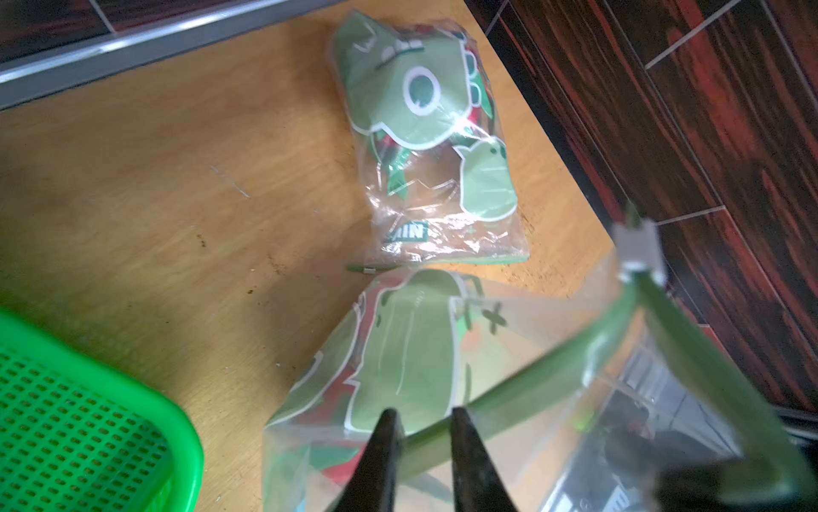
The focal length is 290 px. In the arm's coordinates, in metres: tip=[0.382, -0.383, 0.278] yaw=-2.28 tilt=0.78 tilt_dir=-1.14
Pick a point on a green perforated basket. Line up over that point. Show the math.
Green perforated basket: at (80, 421)
Spot straight below the gripper: (332, 356)
Offset right in the picture ≈ -0.205 m
Offset up in the picture ≈ -0.041 m
Picture right, in the arm's axes = (cos(yaw), sin(yaw)) = (cos(-2.28), sin(-2.28)) = (-0.651, -0.759)
Picture up, in the arm's axes = (-sin(yaw), cos(yaw)) = (0.759, -0.651)
Move = offset right × picture right + offset up × picture up = -0.205 × (-0.651, -0.759) + (-0.041) × (0.759, -0.651) = (0.102, 0.182) m
Goal = tip + move = (0.382, -0.383) + (0.102, 0.182) = (0.484, -0.201) m
Distance to move = √(0.102² + 0.182²) = 0.209 m
Already lined up (within 0.02 m)? 0.209 ≥ 0.02, so no
